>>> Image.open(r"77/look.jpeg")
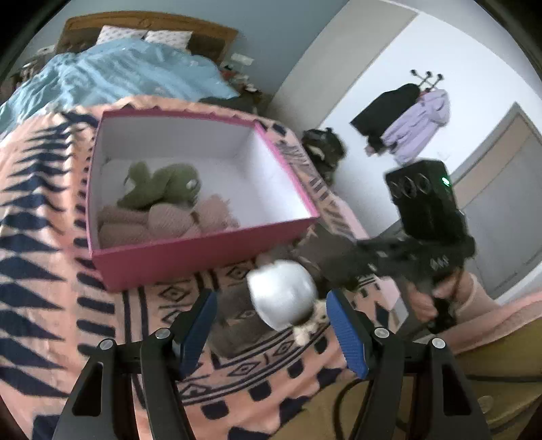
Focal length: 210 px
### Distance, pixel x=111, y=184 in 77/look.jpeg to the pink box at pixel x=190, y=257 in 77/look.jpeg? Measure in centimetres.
19.9

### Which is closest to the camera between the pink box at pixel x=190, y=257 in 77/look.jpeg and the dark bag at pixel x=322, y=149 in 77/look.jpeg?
pink box

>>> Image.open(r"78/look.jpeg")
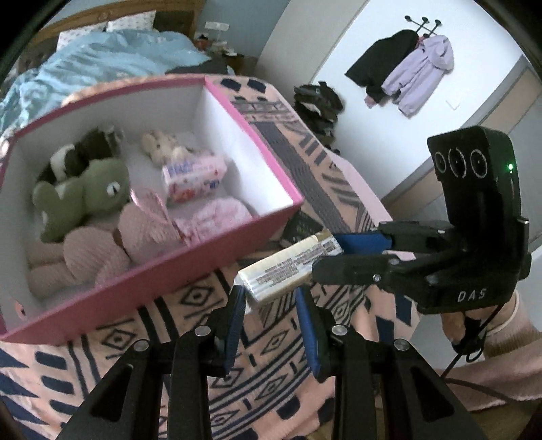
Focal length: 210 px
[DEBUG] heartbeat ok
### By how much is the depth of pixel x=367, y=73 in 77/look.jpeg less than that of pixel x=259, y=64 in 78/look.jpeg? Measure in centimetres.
44.7

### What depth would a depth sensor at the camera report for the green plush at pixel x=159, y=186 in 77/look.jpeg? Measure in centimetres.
24.9

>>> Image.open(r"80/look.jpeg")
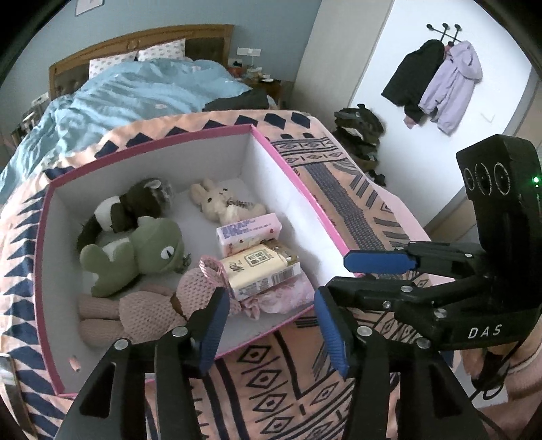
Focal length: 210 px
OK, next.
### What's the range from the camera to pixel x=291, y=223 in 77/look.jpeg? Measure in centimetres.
27.1

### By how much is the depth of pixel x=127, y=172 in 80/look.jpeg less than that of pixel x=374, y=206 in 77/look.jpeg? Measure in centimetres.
131.0

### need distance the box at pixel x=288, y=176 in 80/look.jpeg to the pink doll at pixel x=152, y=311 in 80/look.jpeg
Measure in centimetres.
20.0

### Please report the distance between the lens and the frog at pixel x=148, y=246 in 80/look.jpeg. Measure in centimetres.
18.9

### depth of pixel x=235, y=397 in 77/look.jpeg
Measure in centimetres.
19.8

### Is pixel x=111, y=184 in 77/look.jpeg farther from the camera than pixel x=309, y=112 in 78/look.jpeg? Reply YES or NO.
NO

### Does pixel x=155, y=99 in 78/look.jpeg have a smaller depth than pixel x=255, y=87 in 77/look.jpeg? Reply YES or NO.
YES

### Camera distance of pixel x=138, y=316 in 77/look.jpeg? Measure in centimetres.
19.7

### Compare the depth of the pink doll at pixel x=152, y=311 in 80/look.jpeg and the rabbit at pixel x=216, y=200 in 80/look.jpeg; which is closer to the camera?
pink doll

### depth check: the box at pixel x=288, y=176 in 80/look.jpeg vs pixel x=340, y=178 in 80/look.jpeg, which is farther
pixel x=340, y=178 in 80/look.jpeg

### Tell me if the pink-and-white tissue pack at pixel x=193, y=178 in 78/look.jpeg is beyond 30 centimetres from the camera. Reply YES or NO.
NO

